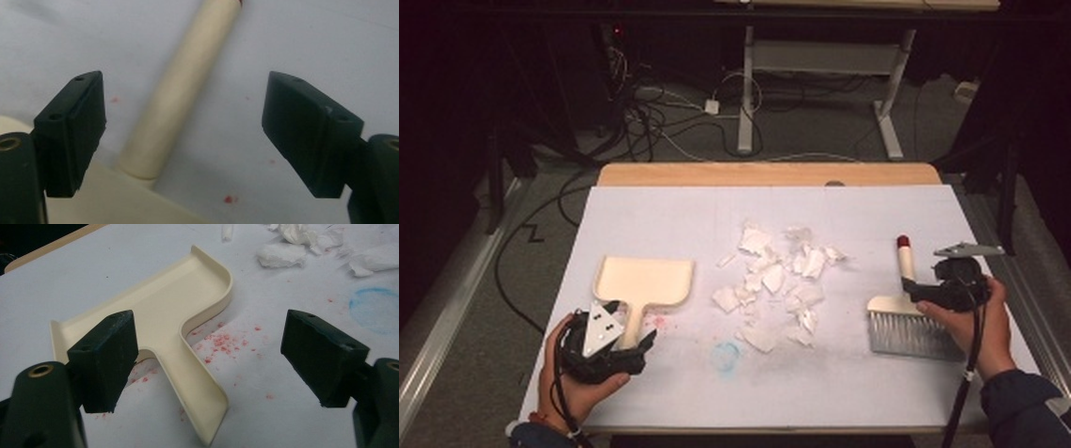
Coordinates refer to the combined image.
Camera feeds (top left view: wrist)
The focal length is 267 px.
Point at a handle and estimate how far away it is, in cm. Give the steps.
Pixel: (192, 82)
Endpoints: (169, 62), (205, 80)
Span in pixels = √((205 - 169)² + (80 - 62)²) = 40 px
Real span ≈ 2.4 cm
Distance = focal length × real span / span in pixels = 267 × 2.4 / 40 = 16.0 cm
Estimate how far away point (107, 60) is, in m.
0.16
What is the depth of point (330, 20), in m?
0.19
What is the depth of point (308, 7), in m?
0.19
